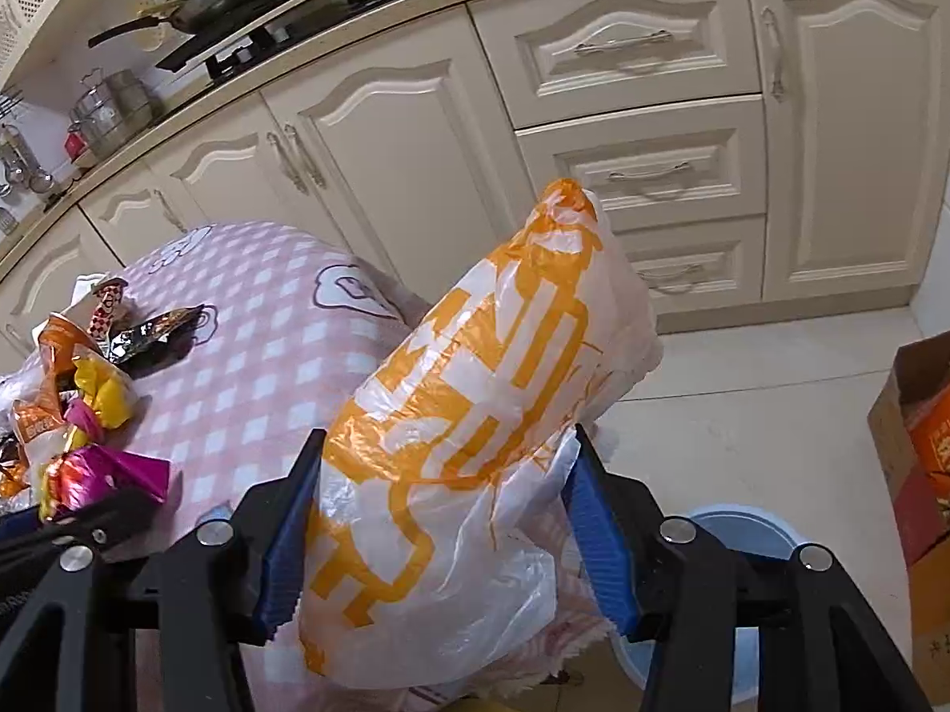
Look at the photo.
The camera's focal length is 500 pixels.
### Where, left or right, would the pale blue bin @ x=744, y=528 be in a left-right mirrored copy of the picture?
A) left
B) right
A)

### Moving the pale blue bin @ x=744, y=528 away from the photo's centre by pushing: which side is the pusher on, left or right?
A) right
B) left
B)

